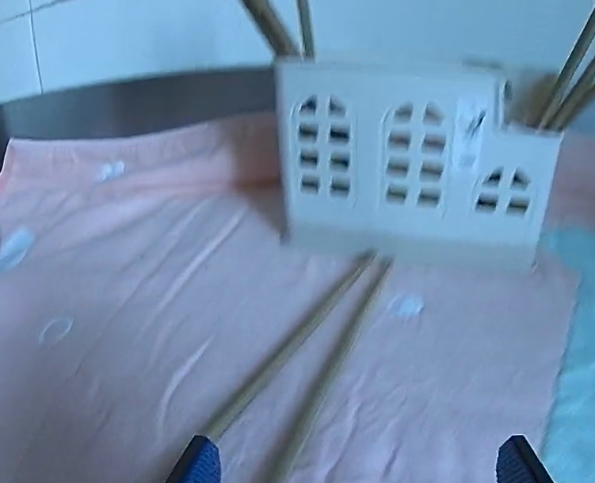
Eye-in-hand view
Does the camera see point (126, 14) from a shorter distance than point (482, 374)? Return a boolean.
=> false
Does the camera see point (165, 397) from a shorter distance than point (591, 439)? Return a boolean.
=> false
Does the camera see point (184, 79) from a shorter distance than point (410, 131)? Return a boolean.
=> false
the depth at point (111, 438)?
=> 8.8 inches
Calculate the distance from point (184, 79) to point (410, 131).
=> 10.8 inches
